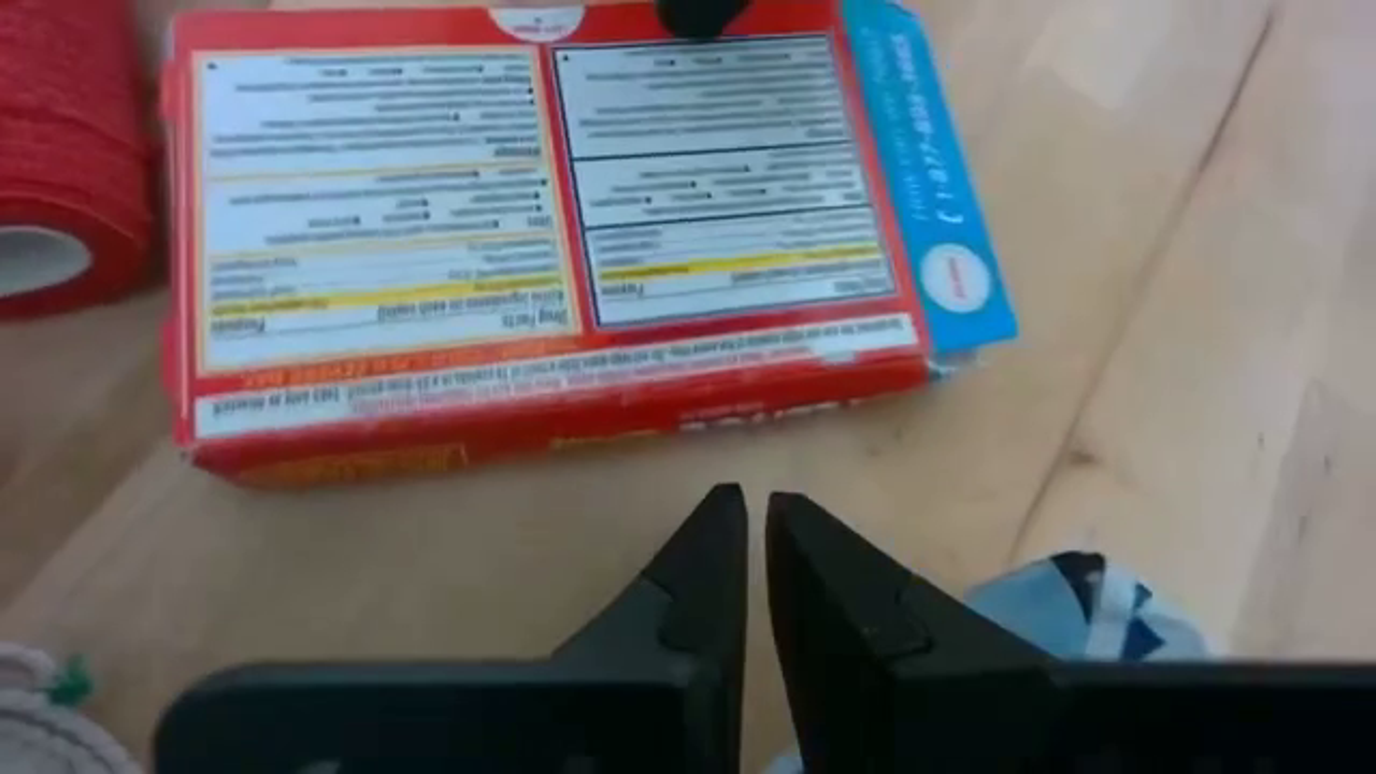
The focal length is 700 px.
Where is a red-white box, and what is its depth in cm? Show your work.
Location: (557, 216)
Edge pixels: (170, 249), (985, 230)
Size in pixels = sqrt((985 - 170)**2 + (249 - 230)**2) = 815 px
True size ~ 13.2 cm
Depth = focal length * true size / size in pixels = 700 * 13.2 / 815 = 11.3 cm
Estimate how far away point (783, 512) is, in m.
0.094
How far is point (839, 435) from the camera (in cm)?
13.4
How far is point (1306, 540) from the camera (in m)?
0.145
